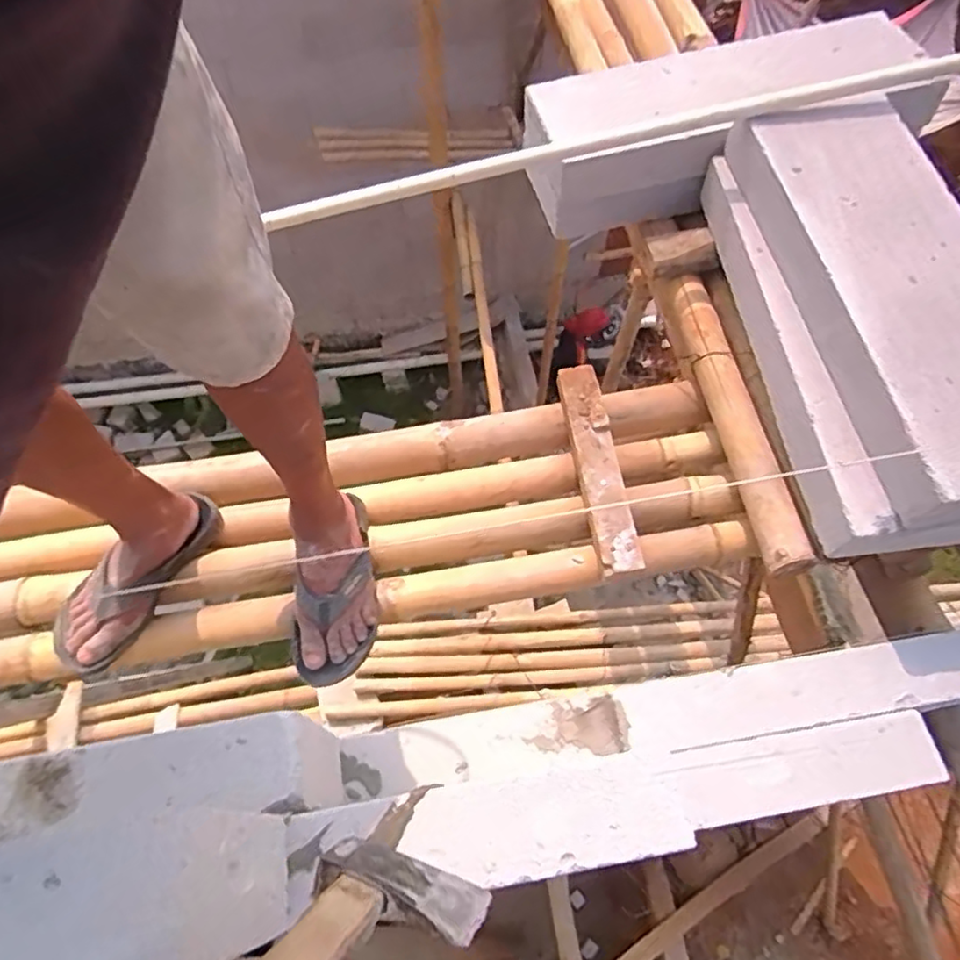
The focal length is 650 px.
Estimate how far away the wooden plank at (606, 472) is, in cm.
90.7
